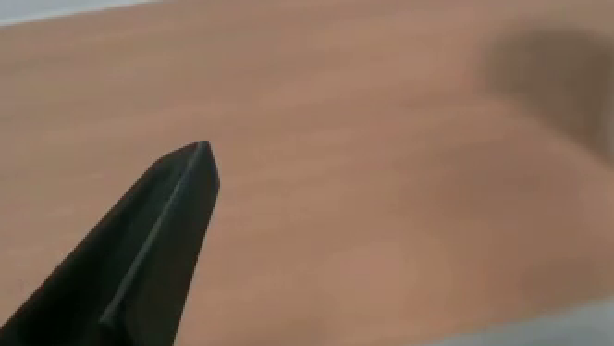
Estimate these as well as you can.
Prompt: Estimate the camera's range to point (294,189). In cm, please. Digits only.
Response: 52.3

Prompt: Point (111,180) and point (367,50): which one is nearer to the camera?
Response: point (111,180)

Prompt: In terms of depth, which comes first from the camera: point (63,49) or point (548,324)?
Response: point (548,324)

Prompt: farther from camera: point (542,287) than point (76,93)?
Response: no

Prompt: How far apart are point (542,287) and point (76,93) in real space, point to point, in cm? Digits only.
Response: 53.0

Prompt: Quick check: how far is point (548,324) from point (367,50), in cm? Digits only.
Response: 38.3

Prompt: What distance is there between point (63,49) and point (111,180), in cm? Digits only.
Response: 28.0

